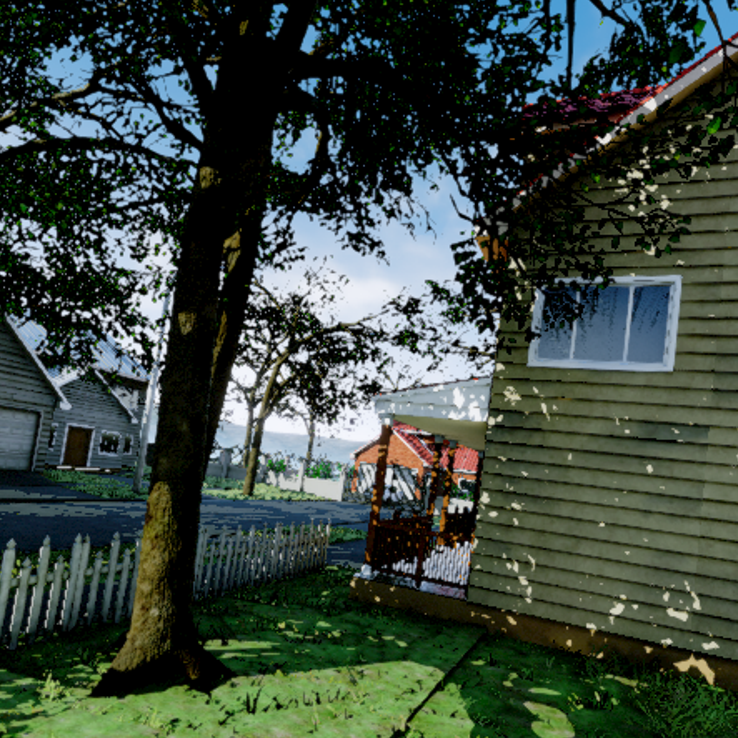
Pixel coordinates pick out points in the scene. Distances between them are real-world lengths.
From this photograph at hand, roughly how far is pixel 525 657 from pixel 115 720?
16.3 ft

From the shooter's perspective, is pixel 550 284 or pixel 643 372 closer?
pixel 550 284

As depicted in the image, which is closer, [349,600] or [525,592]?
[525,592]

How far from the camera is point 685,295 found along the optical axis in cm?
758

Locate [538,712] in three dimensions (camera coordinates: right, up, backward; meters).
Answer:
(1.72, -3.47, -4.92)

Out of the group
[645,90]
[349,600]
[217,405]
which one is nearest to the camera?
[349,600]

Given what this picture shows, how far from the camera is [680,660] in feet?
21.4

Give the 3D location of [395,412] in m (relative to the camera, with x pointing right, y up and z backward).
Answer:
(0.48, -0.79, -9.00)

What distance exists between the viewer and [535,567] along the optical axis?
7495 millimetres

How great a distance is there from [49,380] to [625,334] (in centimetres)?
2211

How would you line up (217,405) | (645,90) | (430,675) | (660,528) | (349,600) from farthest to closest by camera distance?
(217,405) → (645,90) → (349,600) → (660,528) → (430,675)

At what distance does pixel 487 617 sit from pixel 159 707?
5.02 m

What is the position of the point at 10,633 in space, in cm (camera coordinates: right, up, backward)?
(-362, -271, -521)

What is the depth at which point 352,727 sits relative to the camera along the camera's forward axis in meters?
4.15

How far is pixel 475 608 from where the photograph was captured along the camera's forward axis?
303 inches

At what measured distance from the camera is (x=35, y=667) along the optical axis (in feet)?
15.8

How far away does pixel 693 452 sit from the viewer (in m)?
7.05

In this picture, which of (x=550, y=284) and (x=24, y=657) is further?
(x=550, y=284)

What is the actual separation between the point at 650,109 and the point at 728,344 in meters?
3.61

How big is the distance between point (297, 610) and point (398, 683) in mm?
2756

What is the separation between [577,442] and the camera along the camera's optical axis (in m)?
7.68

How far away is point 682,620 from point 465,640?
289cm

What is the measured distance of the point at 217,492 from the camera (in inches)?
1103
